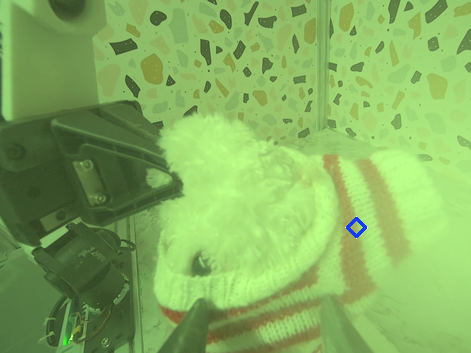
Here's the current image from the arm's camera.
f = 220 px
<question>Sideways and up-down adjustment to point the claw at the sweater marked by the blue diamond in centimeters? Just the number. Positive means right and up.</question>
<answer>(3.4, 3.9)</answer>
